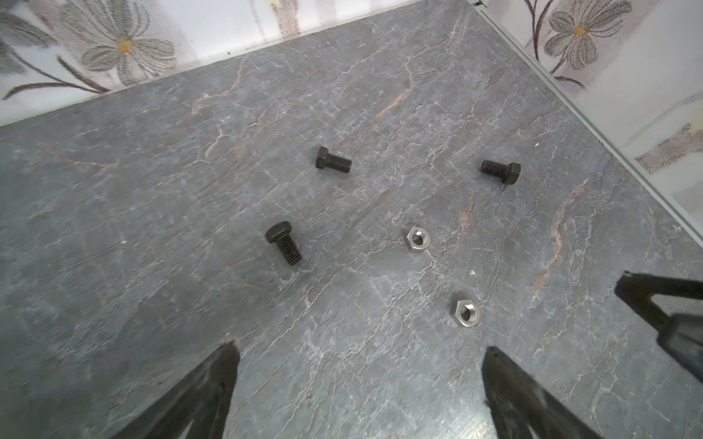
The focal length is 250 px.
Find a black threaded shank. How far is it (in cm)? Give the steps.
Location: (286, 246)
Edge pixels: (281, 236), (297, 262)
Apparent size = √((297 - 281)² + (262 - 236)²) = 31 px
Physical size ≈ 2.9 cm
Depth = focal length · physical size / apparent size = 250 · 2.9 / 31 = 23.4 cm
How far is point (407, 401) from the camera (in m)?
0.221
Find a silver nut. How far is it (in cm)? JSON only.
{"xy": [418, 236], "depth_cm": 27.6}
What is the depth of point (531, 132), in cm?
34.2
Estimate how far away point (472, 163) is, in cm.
31.6
